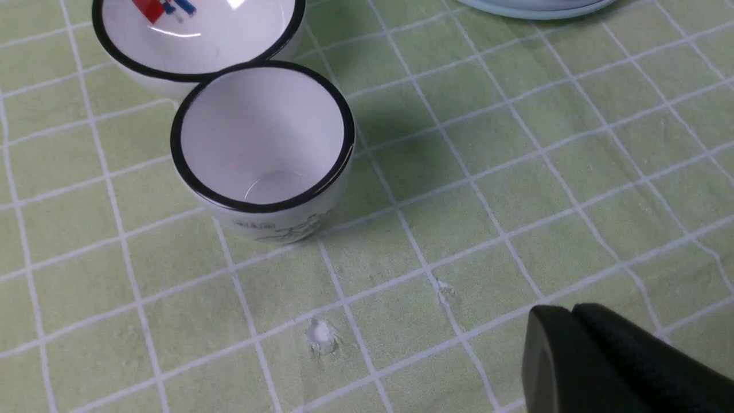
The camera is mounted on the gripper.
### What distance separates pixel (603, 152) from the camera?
12.3 in.

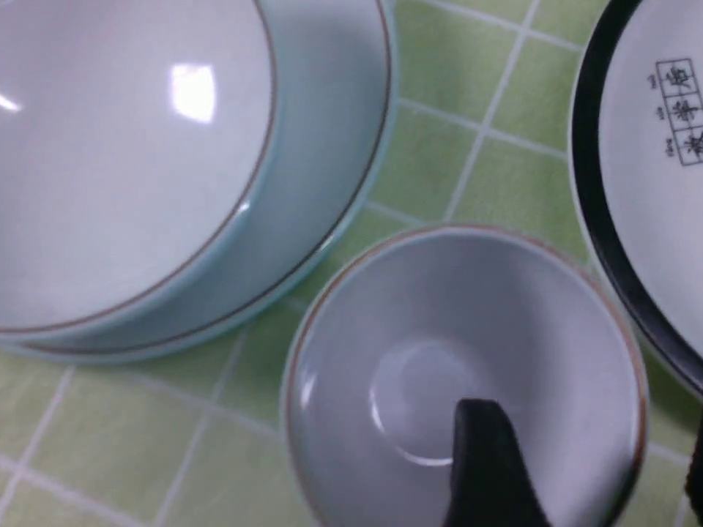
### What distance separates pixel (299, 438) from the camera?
5.2 in.

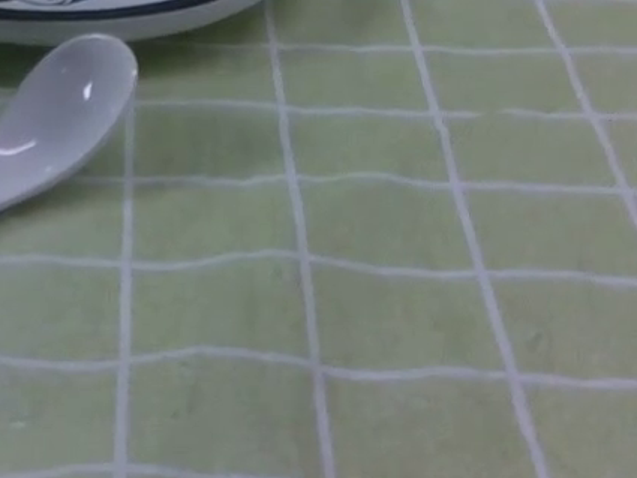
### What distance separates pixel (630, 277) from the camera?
15.0 in.

